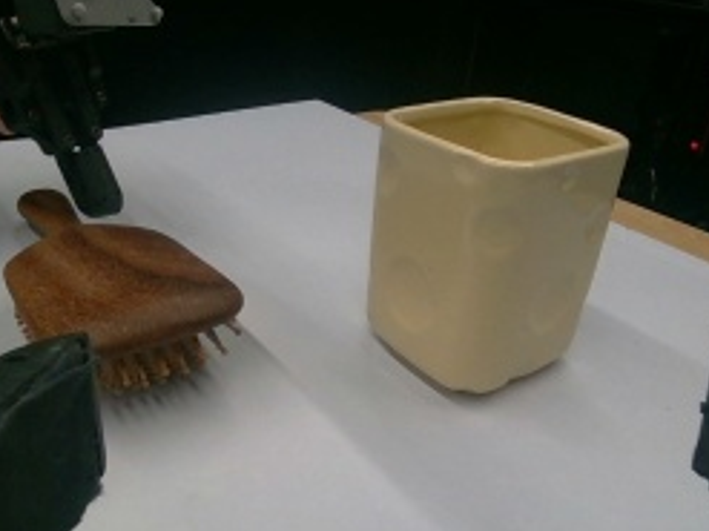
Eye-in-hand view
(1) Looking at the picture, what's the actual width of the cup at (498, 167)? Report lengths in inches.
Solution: about 3.8 in
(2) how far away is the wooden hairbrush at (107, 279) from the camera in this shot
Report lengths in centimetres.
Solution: about 25.6 cm
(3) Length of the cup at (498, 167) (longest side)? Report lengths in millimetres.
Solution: about 138 mm
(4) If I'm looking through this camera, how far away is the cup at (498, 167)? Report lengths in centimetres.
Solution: about 21.5 cm
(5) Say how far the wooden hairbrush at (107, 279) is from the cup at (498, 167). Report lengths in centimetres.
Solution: about 16.0 cm
